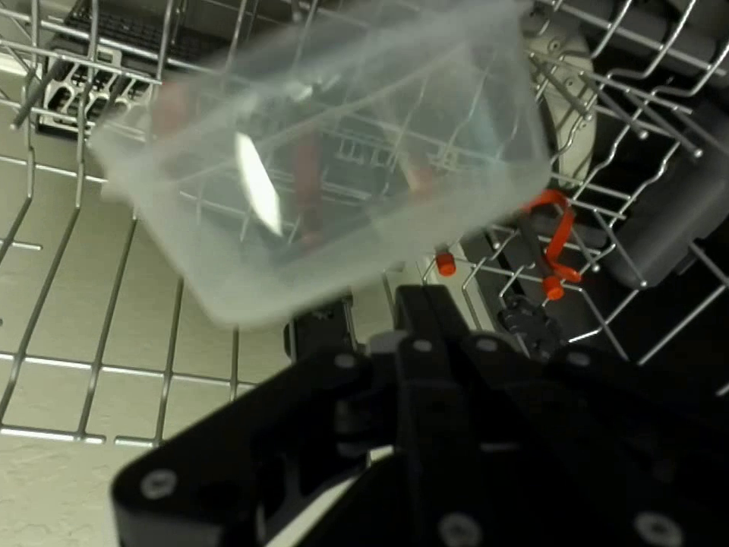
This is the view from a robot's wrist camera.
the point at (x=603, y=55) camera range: 0.386m
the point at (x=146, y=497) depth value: 0.081m
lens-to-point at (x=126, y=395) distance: 0.457m
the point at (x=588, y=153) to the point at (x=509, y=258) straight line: 0.103m
